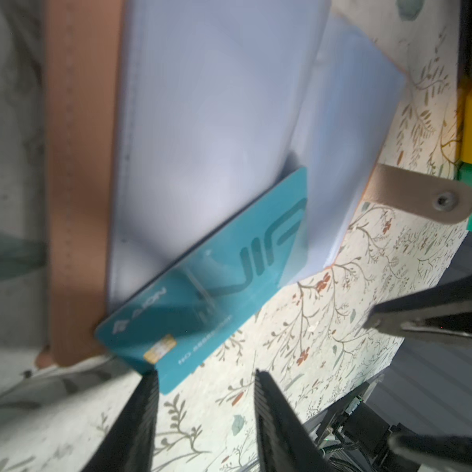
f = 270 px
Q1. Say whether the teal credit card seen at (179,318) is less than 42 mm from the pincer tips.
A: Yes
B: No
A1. A

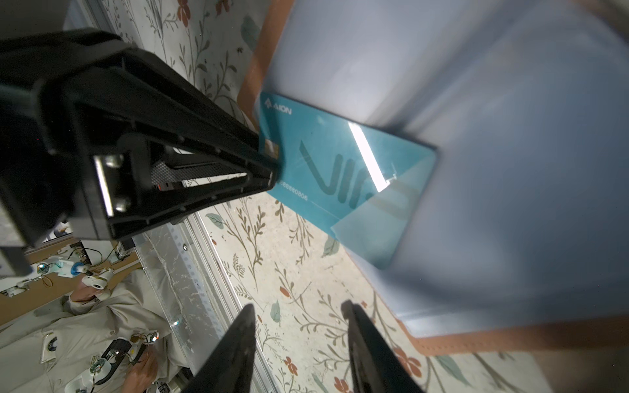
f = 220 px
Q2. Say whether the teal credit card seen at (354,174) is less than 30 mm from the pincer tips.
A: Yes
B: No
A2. B

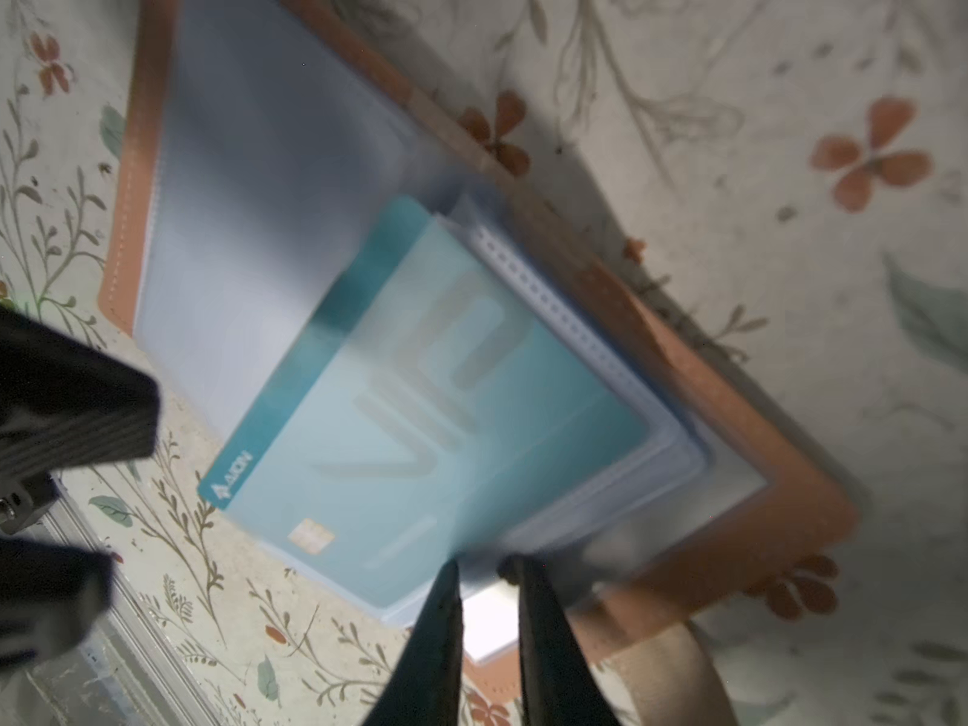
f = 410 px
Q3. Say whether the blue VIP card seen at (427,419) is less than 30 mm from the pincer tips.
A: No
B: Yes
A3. A

